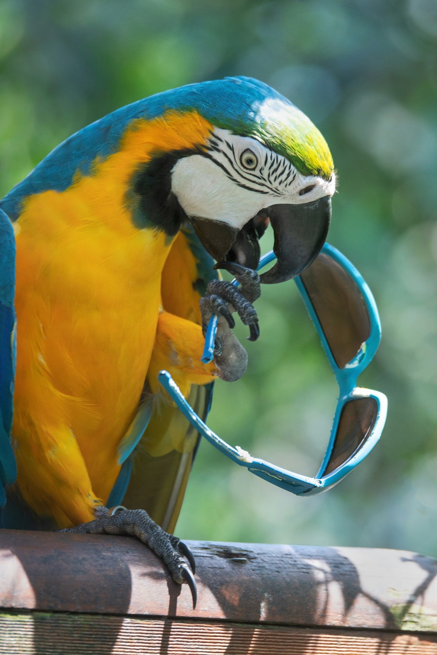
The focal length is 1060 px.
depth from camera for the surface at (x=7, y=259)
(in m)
The z-distance from the camera to the surface at (x=7, y=259) is 0.567 metres.
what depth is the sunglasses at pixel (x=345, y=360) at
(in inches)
The z-distance from the camera to the sunglasses at pixel (x=345, y=360) is 23.1 inches.
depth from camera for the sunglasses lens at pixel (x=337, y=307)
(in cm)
The estimated depth of the sunglasses lens at pixel (x=337, y=307) from the camera is 60.5 centimetres.
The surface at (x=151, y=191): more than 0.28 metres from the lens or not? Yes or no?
yes
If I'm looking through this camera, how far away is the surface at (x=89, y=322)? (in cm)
From the lens, the surface at (x=89, y=322) is about 59.8 centimetres away.
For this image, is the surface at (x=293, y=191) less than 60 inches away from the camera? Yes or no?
yes
